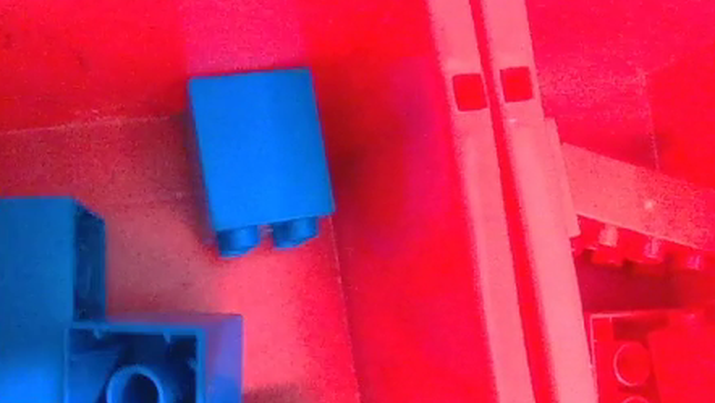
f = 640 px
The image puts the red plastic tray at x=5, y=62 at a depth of 0.13 m.
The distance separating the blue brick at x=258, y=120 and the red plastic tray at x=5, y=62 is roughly 0.06 m.
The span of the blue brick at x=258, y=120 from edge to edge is 0.03 m.
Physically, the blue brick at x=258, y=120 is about 0.04 m in length.
